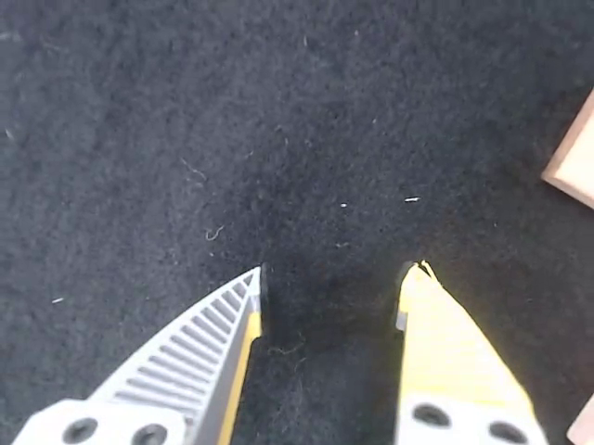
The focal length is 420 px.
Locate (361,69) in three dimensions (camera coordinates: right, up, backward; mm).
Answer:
(21, 42, -121)

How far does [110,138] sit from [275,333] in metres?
0.075

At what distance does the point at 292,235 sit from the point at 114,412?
0.069 m

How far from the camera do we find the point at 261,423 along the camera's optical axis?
135 mm

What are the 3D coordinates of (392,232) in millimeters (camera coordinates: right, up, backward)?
(32, -5, -128)

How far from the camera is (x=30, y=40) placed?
0.117m

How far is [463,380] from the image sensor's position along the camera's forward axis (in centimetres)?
8.3

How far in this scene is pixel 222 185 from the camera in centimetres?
12.4

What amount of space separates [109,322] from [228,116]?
2.83 inches

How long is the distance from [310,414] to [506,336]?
0.219 feet

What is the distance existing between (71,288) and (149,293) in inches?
0.92

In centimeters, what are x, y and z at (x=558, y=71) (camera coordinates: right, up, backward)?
(7.9, 4.2, -12.3)

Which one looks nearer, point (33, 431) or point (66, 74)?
point (33, 431)

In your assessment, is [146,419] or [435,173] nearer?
[146,419]

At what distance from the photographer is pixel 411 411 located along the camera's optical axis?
74 millimetres

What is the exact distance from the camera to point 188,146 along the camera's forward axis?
0.401ft

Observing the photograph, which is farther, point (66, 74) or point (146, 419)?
point (66, 74)

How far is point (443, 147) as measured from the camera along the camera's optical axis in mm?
125

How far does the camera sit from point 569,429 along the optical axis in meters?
0.137

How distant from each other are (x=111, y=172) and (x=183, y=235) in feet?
0.089

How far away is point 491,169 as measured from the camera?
0.126 metres
